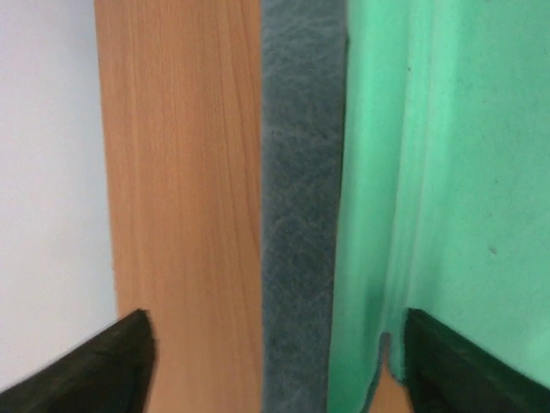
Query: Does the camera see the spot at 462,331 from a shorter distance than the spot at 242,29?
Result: yes
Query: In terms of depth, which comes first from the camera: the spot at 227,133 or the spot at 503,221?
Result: spot at 503,221
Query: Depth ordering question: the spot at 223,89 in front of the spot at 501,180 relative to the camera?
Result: no
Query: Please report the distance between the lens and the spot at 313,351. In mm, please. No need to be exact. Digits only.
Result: 68
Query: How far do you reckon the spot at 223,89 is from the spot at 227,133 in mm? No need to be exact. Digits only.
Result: 24
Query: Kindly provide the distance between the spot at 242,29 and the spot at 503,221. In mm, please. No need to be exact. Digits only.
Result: 145
